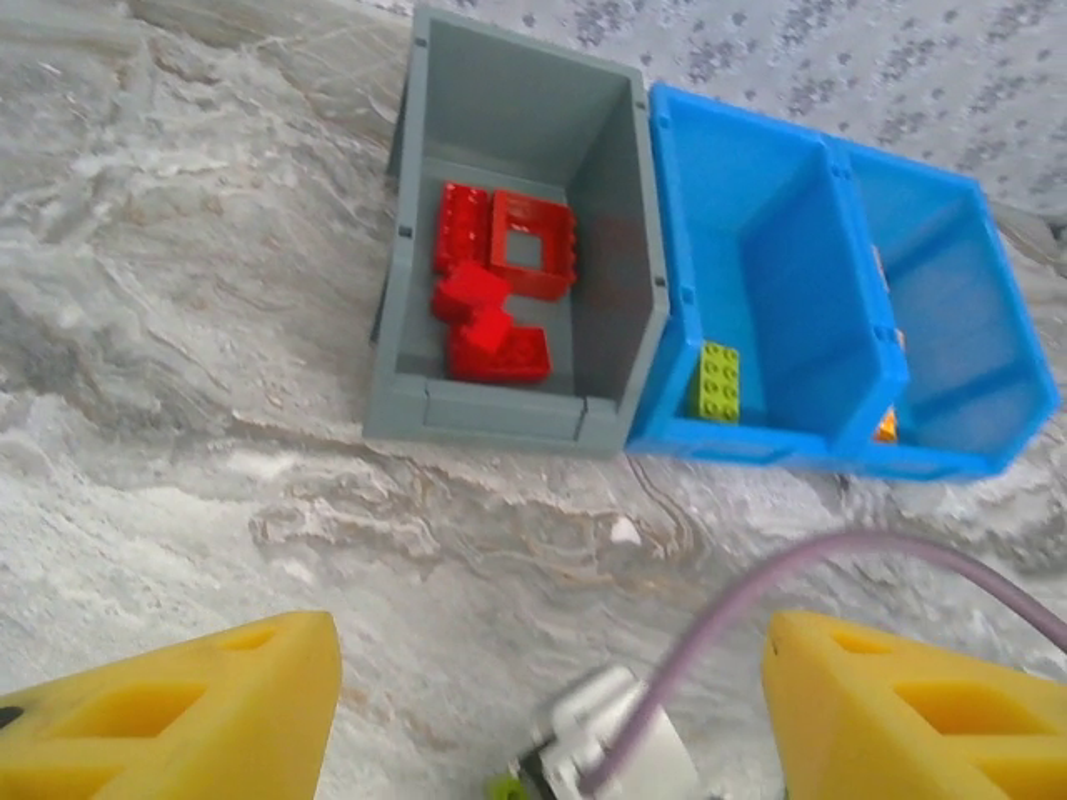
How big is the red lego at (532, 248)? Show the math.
Actual size: about 7.2 cm
Edges: (530, 296), (536, 199)
Size in pixels = sqrt((536 - 530)^2 + (296 - 199)^2) = 97 px
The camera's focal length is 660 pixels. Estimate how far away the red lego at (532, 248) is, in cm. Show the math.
Distance = focal length * actual size / size in pixels = 660 * 7.2 / 97 = 49.0 cm
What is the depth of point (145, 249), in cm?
39.4
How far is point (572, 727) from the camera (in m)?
0.234
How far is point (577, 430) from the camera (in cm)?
38.5
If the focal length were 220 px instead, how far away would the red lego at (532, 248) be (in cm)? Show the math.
Distance = focal length * actual size / size in pixels = 220 * 7.2 / 97 = 16.3 cm
